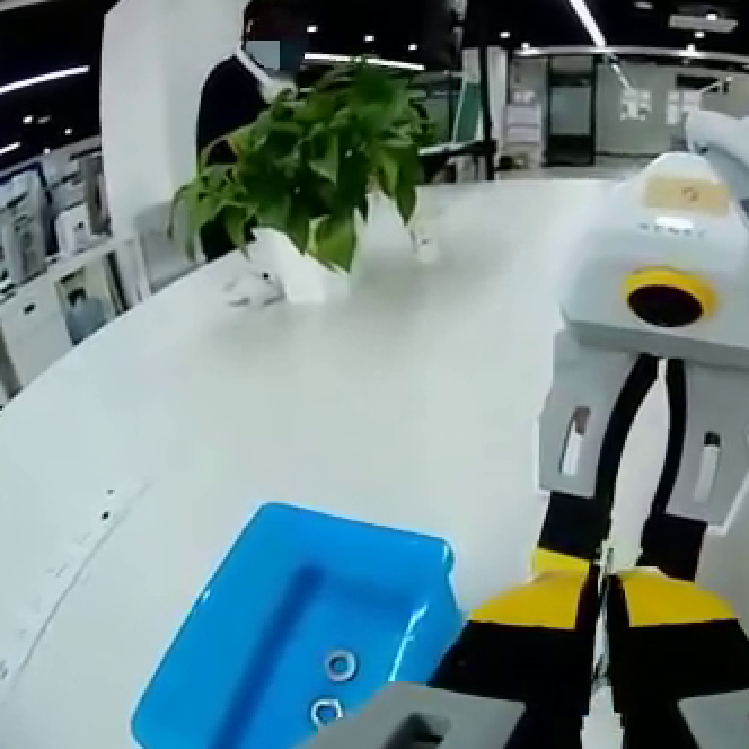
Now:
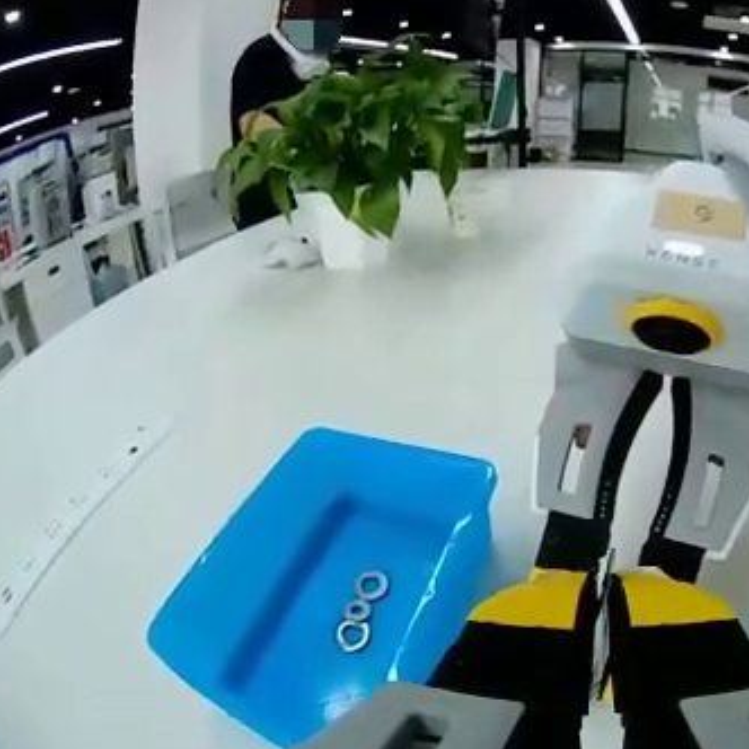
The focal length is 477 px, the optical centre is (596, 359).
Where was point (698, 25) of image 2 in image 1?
[664, 25]
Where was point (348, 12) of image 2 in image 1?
[313, 29]
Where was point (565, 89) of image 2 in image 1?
[533, 95]
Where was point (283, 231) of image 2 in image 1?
[242, 267]
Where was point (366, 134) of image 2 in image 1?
[316, 166]
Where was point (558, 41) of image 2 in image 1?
[524, 48]
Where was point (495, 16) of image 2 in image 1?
[456, 28]
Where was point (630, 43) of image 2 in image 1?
[596, 46]
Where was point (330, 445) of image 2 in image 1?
[290, 521]
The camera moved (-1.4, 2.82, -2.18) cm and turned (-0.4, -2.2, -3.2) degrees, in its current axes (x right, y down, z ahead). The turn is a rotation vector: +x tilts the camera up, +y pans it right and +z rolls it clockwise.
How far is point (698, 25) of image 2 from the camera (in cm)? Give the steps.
Same point in image 1: (664, 25)
Lens distortion: too large to triangulate
Estimated depth ≈ 464.0 cm
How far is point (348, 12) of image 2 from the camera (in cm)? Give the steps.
Same point in image 1: (313, 29)
Lens distortion: too large to triangulate
Estimated depth ≈ 351.4 cm
